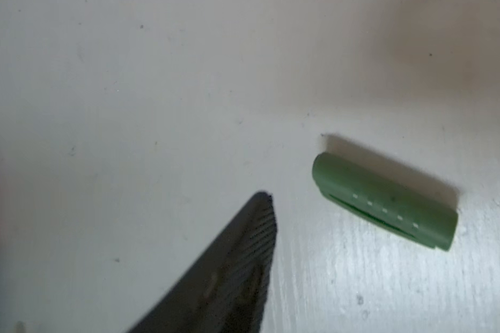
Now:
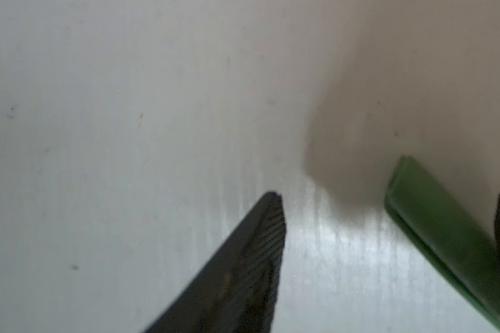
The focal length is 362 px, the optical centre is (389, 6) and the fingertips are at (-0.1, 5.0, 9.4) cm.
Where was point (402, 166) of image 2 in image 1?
[320, 156]
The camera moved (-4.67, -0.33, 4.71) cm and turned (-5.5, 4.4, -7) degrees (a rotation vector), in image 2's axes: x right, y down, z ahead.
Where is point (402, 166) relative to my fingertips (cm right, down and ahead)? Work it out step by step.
Same point in image 1: (320, 156)
Lens distortion: small
Corrected for the turn = (320, 156) rotated by (5.5, -4.4, 7) degrees = (278, 108)
Parallax in x = 278 - 402 = -124 px
Pixels from centre = 278 - 389 = -111 px
Depth = (focal length * move right - pixels from centre * move ahead) / parallax = (362 * (-4.67) - (-111) * 4.71) / (-124) = (-1690.54 - (-522.81)) / (-124) = -1167.73 / (-124) = 9.4 cm
Right of the camera: about 0.3 cm
Down from the camera: about 3.9 cm
Offset = (right, down, depth) - fingertips = (0.3, 3.9, 9.4) - (-0.1, 5.0, 9.4) = (0.4, -1.1, 0.0) cm
Would the fingertips close on that exact spot? maybe
